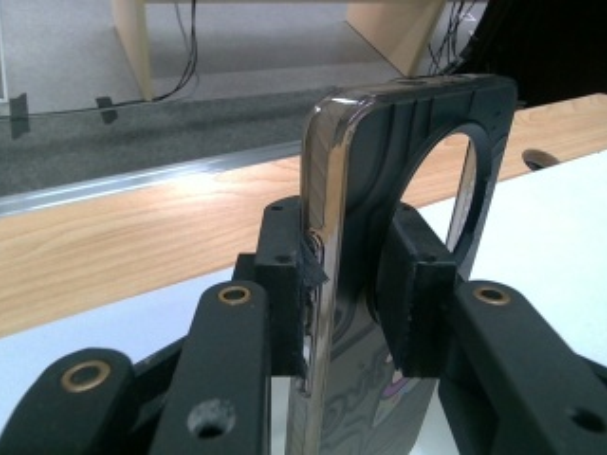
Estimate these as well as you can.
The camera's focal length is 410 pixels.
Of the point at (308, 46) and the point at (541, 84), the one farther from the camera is the point at (308, 46).
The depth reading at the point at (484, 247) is 0.32 m.
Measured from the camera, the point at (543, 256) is 0.32 m away.
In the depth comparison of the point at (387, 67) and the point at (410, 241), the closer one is the point at (410, 241).
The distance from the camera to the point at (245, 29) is 1.91 m.
